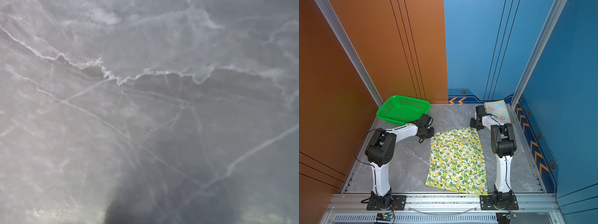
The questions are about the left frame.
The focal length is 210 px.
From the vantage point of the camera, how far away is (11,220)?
0.10m

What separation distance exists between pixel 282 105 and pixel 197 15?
0.157 feet

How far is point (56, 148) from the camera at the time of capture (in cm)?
10.2

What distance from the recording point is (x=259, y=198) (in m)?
0.09

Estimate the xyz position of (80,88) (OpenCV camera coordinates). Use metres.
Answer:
(-0.034, -0.011, 0.101)

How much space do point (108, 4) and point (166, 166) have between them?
0.248 feet

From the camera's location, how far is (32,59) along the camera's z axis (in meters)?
0.10

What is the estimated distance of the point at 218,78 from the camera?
0.311ft

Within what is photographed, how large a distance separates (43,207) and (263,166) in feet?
0.34

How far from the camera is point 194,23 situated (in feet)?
0.32

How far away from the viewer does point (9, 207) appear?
105 mm

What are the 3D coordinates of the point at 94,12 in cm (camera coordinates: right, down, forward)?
(-2.7, -4.5, 10.2)

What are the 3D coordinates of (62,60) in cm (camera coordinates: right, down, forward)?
(-4.4, -2.4, 10.3)

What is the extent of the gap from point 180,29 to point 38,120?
0.264ft

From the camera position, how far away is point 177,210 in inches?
3.74

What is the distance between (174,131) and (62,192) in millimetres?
63

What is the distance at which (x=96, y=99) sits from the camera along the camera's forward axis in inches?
3.96

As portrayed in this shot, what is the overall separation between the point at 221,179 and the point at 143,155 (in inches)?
1.32
